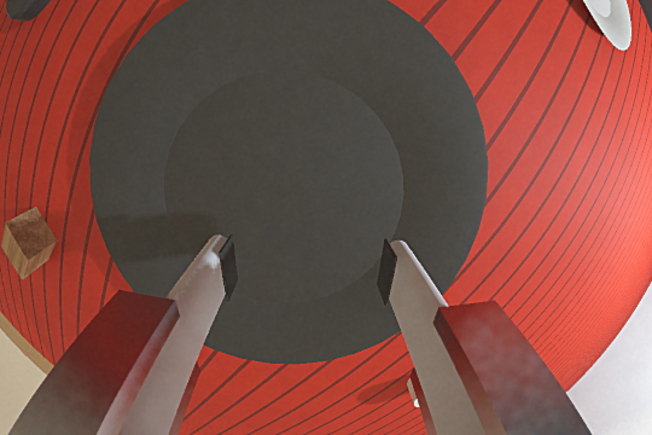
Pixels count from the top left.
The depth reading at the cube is 12.2 cm.
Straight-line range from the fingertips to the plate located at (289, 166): 5.4 cm.
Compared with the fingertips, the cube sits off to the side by 23.0 cm to the left.
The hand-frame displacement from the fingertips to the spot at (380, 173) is 4.0 cm to the right, 3.1 cm up and 4.1 cm forward.
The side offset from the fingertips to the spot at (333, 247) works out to 1.5 cm to the right.
